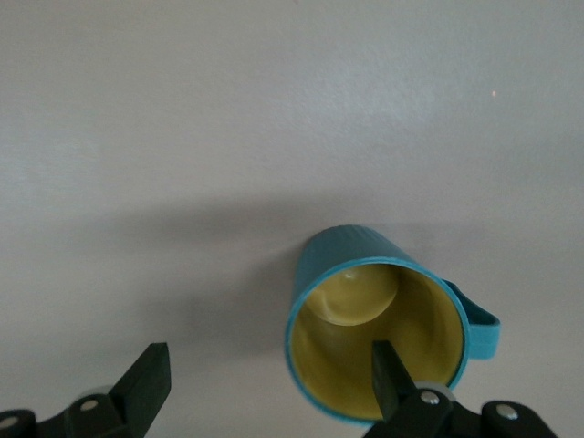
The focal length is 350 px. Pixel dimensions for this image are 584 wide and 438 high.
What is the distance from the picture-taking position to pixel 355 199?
22.9 cm

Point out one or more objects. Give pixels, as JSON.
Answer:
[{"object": "cup", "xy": [366, 264]}]

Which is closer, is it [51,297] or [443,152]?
[443,152]

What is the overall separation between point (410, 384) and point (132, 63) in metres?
0.230

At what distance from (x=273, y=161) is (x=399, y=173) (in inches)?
3.18

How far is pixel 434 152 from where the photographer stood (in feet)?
0.732

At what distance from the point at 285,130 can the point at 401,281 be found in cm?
12.2

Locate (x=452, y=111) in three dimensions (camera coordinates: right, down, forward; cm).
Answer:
(9.8, -6.8, 21.9)

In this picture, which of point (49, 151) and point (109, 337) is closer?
point (49, 151)

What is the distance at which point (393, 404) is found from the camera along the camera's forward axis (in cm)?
11.6

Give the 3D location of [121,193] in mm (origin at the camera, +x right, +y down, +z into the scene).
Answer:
(-114, -18, 232)

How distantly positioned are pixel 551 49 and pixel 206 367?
11.96 inches

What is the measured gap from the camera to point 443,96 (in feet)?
0.713

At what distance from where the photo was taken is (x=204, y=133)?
0.736 feet

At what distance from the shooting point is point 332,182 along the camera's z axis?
0.228 meters

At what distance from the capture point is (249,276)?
0.239m

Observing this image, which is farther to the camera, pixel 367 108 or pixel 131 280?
pixel 131 280

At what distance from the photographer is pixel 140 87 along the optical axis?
22.1 centimetres
